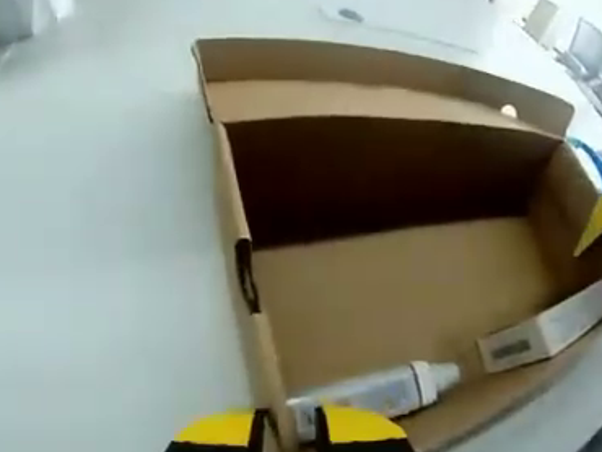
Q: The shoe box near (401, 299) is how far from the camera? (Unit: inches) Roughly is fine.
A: Somewhere near 9in.
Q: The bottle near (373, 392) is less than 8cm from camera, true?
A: no
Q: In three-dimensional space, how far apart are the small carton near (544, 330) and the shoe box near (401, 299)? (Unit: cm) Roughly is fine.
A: About 10cm, straight-line.
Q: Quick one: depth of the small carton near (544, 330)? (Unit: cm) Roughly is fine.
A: About 16cm.
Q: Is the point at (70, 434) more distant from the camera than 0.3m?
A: no
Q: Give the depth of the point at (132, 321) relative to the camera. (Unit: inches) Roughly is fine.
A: I'd estimate 7in.
